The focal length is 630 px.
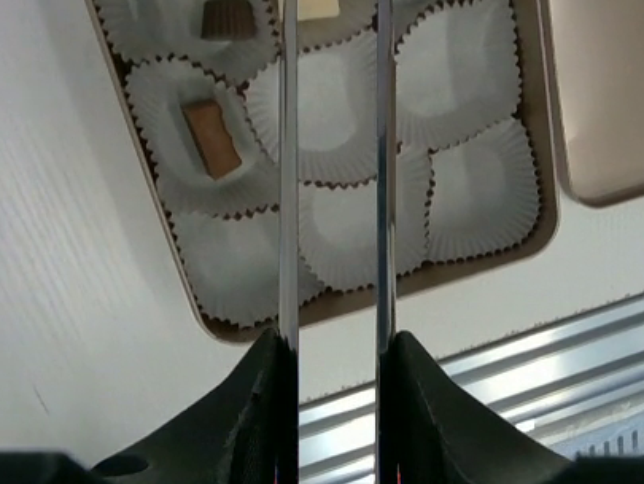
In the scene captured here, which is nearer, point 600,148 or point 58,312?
point 58,312

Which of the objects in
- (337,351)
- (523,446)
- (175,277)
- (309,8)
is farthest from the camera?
(337,351)

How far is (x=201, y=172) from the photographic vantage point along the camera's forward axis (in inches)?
12.15

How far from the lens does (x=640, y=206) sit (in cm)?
37.5

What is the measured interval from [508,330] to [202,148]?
217 millimetres

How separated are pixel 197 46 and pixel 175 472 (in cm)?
25.4

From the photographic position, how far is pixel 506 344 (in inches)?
15.31

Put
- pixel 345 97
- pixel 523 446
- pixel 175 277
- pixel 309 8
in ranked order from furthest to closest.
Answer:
1. pixel 175 277
2. pixel 345 97
3. pixel 309 8
4. pixel 523 446

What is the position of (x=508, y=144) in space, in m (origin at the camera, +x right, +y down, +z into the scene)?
(0.099, -0.052, 0.329)

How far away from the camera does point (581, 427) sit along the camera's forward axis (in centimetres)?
41.8

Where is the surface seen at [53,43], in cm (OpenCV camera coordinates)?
(-12.3, -9.1, 29.6)

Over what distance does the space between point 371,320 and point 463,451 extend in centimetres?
29.1

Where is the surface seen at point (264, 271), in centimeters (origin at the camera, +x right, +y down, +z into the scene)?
(-3.0, 1.6, 33.9)

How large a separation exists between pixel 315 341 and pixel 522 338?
13.3 centimetres

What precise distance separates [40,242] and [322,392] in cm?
17.7

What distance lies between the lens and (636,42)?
0.344 meters

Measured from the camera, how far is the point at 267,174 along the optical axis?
1.007 ft

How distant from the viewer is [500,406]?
403 mm

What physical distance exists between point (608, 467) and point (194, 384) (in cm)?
34.6

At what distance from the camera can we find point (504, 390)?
39.9 centimetres

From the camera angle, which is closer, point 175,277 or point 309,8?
point 309,8

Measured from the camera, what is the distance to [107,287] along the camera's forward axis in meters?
0.335

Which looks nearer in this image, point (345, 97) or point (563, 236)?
point (345, 97)
